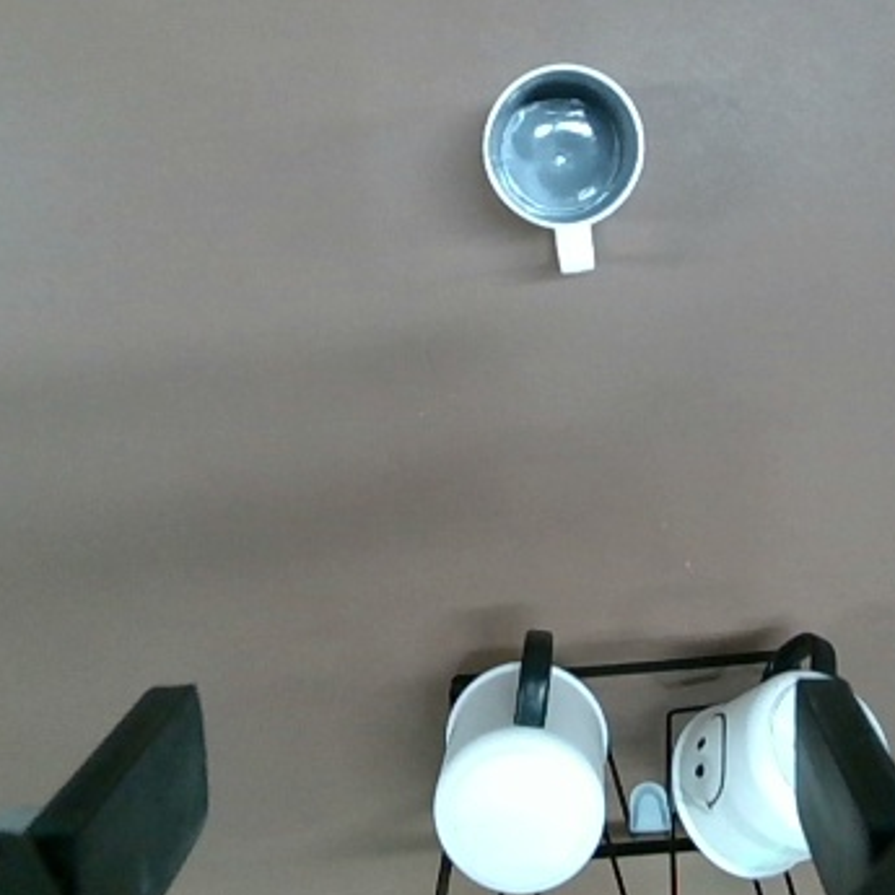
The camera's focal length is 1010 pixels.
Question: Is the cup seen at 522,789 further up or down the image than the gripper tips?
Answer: Down.

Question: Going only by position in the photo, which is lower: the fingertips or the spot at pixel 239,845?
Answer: The spot at pixel 239,845.

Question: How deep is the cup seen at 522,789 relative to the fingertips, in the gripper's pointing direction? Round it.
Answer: About 31 centimetres.

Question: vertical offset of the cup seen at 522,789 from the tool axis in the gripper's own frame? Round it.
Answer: Down: 21 centimetres.

